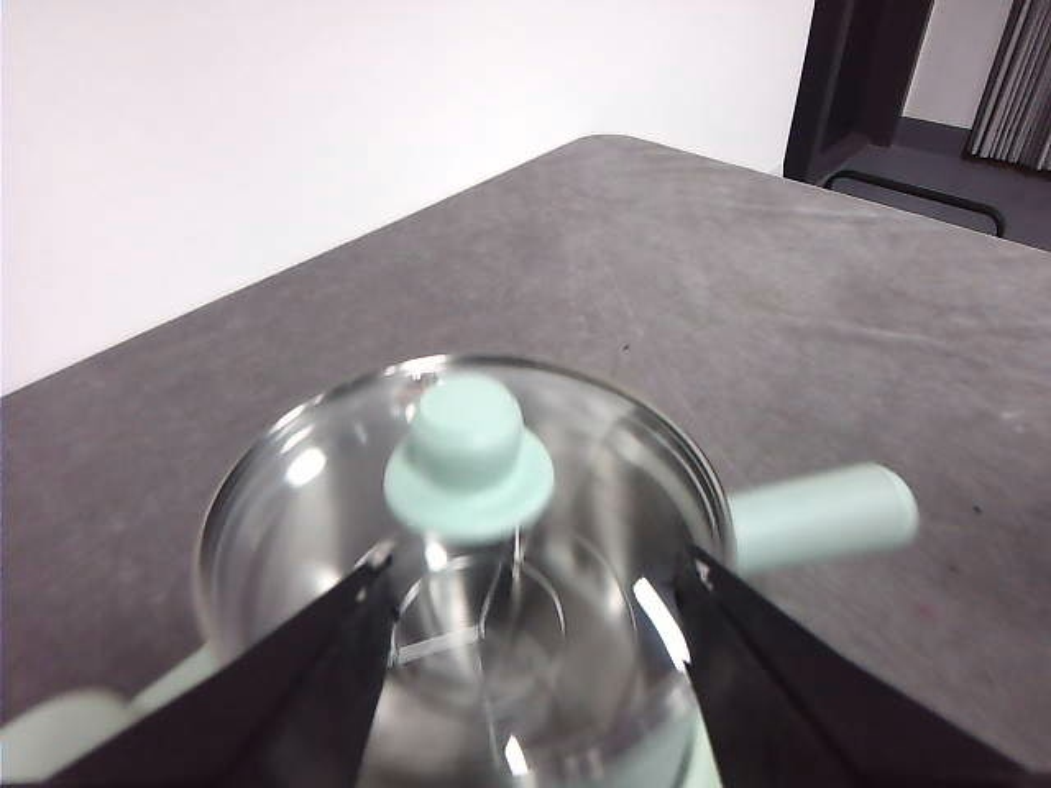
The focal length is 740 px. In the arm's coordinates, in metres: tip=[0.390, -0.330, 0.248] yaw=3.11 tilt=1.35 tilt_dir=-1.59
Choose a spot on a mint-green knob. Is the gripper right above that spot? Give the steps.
Mint-green knob: at (468, 476)
Going straight down, the gripper lands at: (552, 775)
Gap right in the image ~ -0.020 m
Gap up in the image ~ 0.062 m
Image right, in the arm's axes = (cos(yaw), sin(yaw)) = (cos(3.11), sin(3.11)) = (-1.000, 0.032)
Image up, in the arm's axes = (-sin(yaw), cos(yaw)) = (-0.032, -1.000)
Move = gap right * image right + gap up * image up = -0.020 * (-1.000, 0.032) + 0.062 * (-0.032, -1.000) = (0.018, -0.063) m
Goal = tip + move = (0.390, -0.330) + (0.018, -0.063) = (0.408, -0.393) m
Distance to move = sqrt(0.018**2 + (-0.063)**2) = 0.066 m
Lined up (within 0.02 m)? 0.066 >= 0.02, so no
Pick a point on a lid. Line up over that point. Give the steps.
Lid: at (537, 647)
Going straight down, the gripper lands at: (552, 775)
Gap right in the image ~ -0.005 m
Gap up in the image ~ 0.077 m
Image right, in the arm's axes = (cos(yaw), sin(yaw)) = (cos(3.11), sin(3.11)) = (-1.000, 0.032)
Image up, in the arm's axes = (-sin(yaw), cos(yaw)) = (-0.032, -1.000)
Move = gap right * image right + gap up * image up = -0.005 * (-1.000, 0.032) + 0.077 * (-0.032, -1.000) = (0.003, -0.077) m
Goal = tip + move = (0.390, -0.330) + (0.003, -0.077) = (0.393, -0.407) m
Distance to move = sqrt(0.003**2 + (-0.077)**2) = 0.077 m
Lined up before the move (within 0.02 m)? 0.077 >= 0.02, so no
